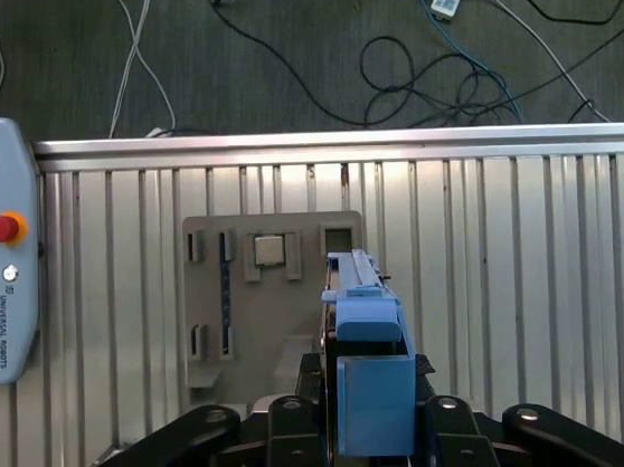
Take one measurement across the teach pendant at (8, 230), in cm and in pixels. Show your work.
True span ~ 29.4 cm
Edges: (8, 118), (8, 383)
Apparent span = 383 - 118 = 265 px
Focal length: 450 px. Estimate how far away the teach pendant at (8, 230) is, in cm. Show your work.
Depth = focal length * true span / apparent span = 450 * 29.4 / 265 = 49.9 cm
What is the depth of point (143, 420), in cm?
51.5
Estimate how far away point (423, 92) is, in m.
1.375
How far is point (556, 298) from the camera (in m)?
0.520
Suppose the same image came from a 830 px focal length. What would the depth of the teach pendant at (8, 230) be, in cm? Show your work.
Depth = focal length * true span / apparent span = 830 * 29.4 / 265 = 92.1 cm
